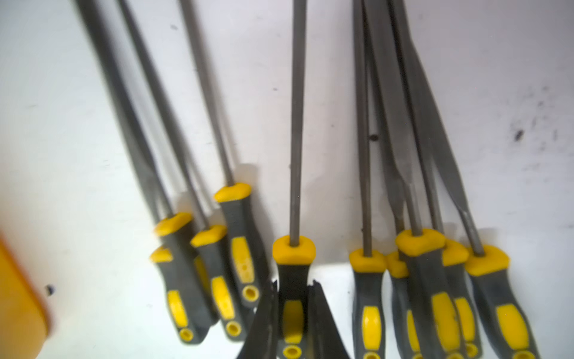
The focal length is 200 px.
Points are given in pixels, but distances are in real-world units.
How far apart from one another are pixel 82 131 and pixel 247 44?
9.8 cm

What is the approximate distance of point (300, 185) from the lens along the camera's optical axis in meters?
0.098

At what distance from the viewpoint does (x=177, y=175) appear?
10.6cm

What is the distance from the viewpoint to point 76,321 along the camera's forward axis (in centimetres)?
14.9

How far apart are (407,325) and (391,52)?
0.110m

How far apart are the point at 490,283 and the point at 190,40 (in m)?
0.161

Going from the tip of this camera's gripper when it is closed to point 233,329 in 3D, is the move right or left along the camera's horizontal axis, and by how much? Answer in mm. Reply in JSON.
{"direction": "left", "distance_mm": 30}

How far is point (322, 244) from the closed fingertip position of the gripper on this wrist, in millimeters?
28

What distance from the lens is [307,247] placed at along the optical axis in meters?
0.082

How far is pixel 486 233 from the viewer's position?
9.3cm

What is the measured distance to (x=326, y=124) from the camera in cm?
8.9

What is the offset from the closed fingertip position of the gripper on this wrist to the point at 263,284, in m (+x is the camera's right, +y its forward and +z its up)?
(-0.013, 0.007, 0.000)

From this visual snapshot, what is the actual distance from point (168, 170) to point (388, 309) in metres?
0.138

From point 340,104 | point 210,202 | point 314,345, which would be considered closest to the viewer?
point 314,345

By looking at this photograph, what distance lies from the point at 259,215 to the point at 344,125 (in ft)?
0.195

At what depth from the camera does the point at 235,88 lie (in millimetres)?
90

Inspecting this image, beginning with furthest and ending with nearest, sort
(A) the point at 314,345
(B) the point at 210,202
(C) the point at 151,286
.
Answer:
(C) the point at 151,286, (B) the point at 210,202, (A) the point at 314,345

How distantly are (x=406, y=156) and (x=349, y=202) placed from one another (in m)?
0.031

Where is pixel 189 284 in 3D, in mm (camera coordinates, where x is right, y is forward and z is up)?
(-52, 106, -52)

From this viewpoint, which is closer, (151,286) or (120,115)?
(120,115)

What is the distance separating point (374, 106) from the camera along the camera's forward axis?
8.5cm

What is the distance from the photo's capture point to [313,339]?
0.065 meters

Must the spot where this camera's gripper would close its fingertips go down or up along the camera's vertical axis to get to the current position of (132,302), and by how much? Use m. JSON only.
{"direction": "down", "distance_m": 0.027}

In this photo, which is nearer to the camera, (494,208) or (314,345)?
(314,345)

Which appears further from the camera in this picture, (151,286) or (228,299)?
(151,286)

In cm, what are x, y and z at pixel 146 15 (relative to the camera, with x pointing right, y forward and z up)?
(-6.0, 8.6, 6.5)

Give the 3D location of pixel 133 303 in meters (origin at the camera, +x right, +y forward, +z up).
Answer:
(-0.104, 0.136, -0.079)
